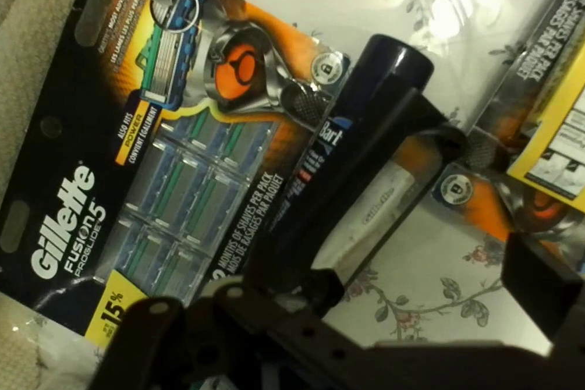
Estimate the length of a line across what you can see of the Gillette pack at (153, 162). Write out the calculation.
Real span ≈ 12.9 cm
Edge pixels: (38, 100), (264, 222)
Span in the image = sqrt((264 - 38)^2 + (222 - 100)^2) = 257 px
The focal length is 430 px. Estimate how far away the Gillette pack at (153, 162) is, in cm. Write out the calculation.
Depth = focal length * real span / span in the image = 430 * 12.9 / 257 = 21.6 cm
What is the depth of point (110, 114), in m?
0.213
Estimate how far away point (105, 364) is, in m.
0.089
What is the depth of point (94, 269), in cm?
23.2
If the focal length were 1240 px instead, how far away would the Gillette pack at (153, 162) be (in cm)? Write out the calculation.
Depth = focal length * real span / span in the image = 1240 * 12.9 / 257 = 62.2 cm
